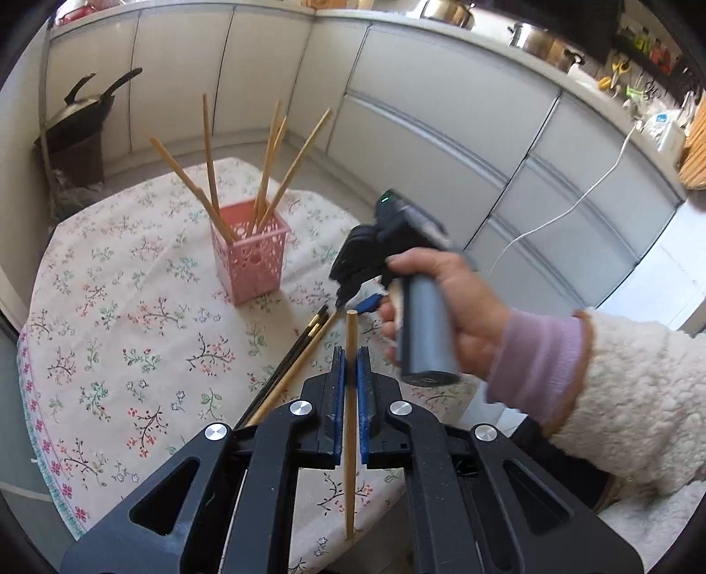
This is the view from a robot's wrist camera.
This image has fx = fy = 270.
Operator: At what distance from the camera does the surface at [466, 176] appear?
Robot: approximately 712 millimeters
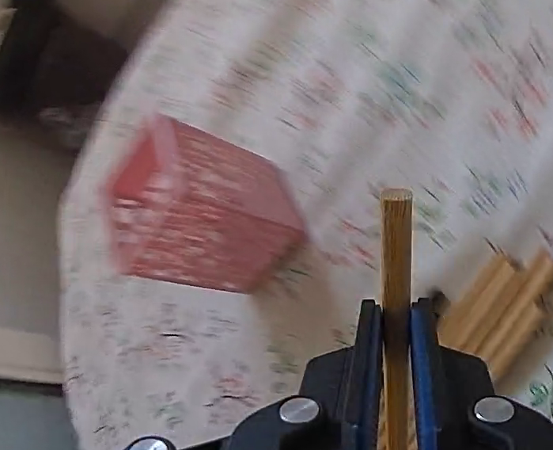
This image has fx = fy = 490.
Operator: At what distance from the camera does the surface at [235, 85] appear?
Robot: approximately 389 millimeters
